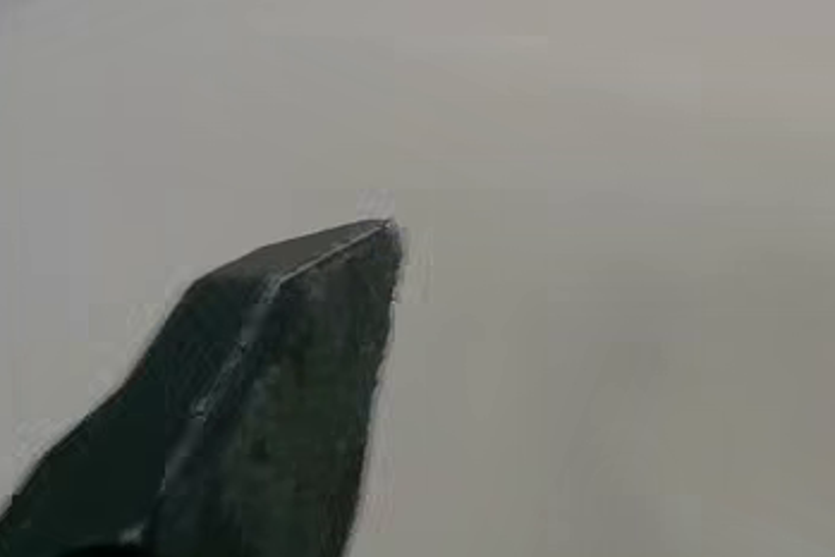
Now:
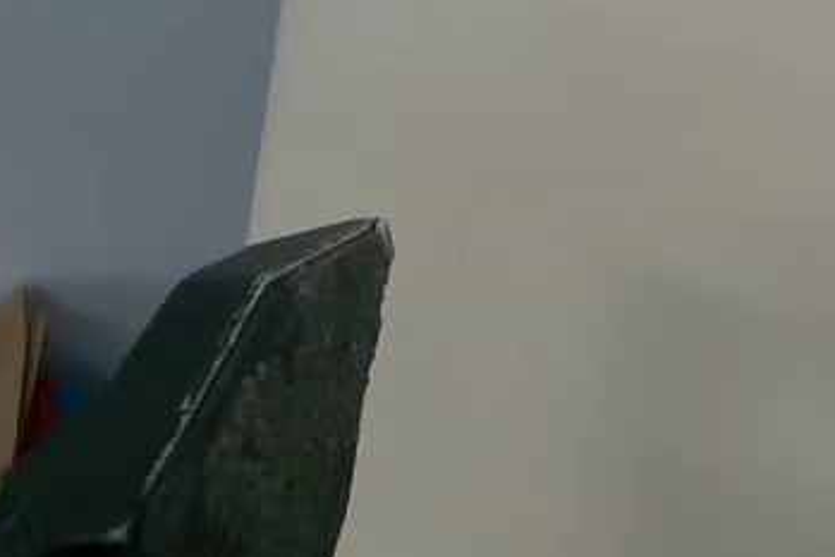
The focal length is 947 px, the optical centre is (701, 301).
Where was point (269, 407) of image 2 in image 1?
on the gripper
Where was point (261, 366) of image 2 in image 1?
on the gripper
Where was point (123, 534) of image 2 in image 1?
on the gripper
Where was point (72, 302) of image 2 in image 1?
out of view
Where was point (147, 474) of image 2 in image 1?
on the gripper
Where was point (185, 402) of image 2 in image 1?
on the gripper
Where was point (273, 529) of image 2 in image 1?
on the gripper
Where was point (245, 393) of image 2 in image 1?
on the gripper
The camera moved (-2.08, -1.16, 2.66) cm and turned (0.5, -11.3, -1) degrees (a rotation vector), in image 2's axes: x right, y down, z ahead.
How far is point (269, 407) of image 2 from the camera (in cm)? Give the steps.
Same point in image 1: it moves with the camera, so can't triangulate
Depth by eye: about 6.9 cm
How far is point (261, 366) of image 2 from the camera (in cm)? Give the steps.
Same point in image 1: it moves with the camera, so can't triangulate
Depth by eye: about 6.8 cm
